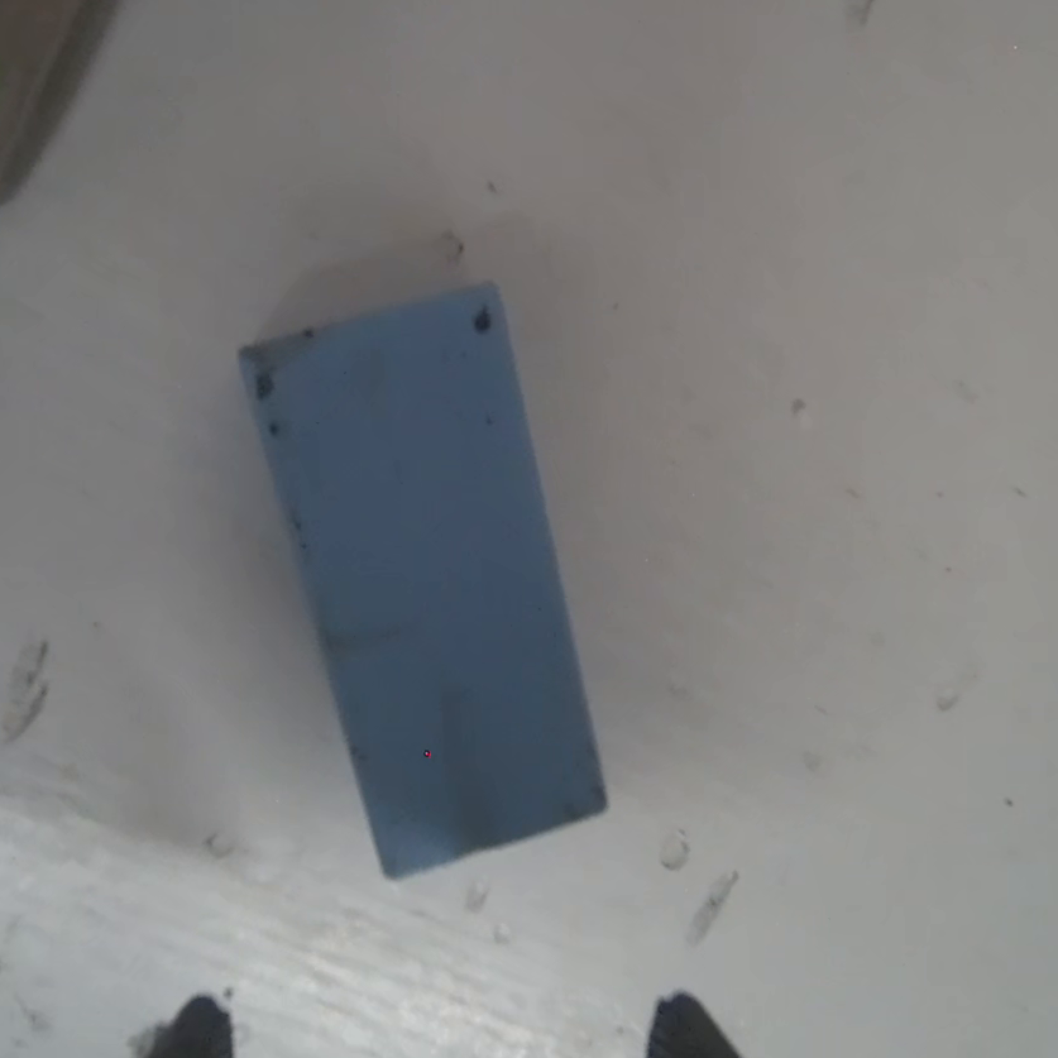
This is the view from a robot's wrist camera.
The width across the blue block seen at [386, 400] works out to 2.8 centimetres.
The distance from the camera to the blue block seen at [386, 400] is 9.1 centimetres.
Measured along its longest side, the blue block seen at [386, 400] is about 5.9 centimetres.
